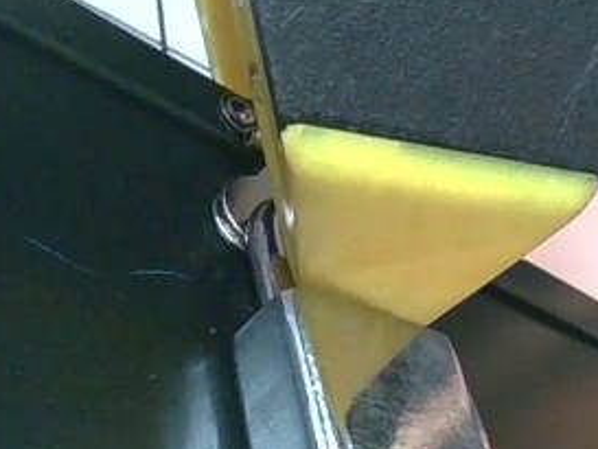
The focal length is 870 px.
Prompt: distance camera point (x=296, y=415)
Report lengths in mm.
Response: 92 mm or so.

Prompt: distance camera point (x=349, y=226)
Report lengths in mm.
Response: 92 mm or so.

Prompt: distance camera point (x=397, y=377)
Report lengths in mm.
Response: 100 mm or so.

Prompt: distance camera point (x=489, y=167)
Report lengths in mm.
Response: 88 mm or so.

